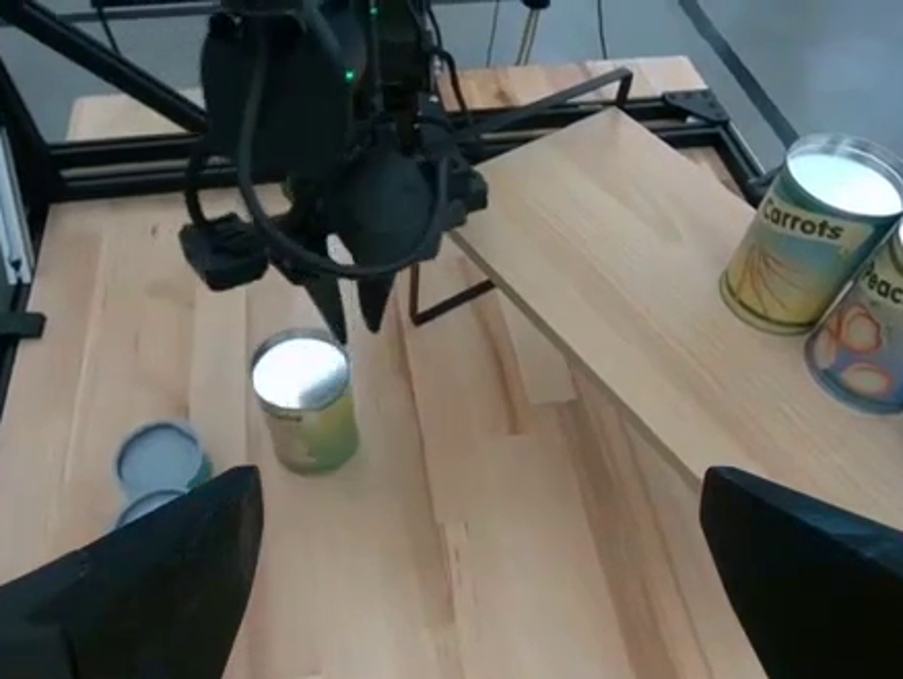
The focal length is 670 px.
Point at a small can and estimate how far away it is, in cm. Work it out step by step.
Location: (299, 360)
Endpoints: (263, 406), (351, 395)
Size in pixels = sqrt((351 - 263)**2 + (406 - 395)**2) = 89 px
Physical size ~ 5.9 cm
Depth = focal length * physical size / size in pixels = 670 * 5.9 / 89 = 44.4 cm
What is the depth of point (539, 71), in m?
0.853
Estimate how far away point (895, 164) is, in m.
0.368
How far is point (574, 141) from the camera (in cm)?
53.0
